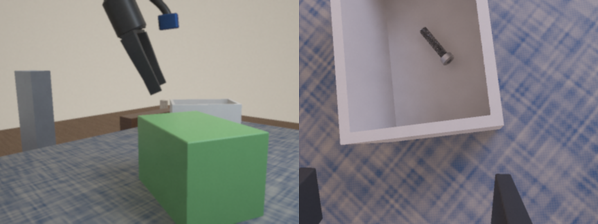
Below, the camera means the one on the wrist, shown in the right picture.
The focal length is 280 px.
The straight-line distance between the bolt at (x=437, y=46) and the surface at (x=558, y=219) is 14.0 cm.
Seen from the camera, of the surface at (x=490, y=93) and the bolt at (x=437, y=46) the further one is the bolt at (x=437, y=46).
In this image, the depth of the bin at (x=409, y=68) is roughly 19.9 cm.
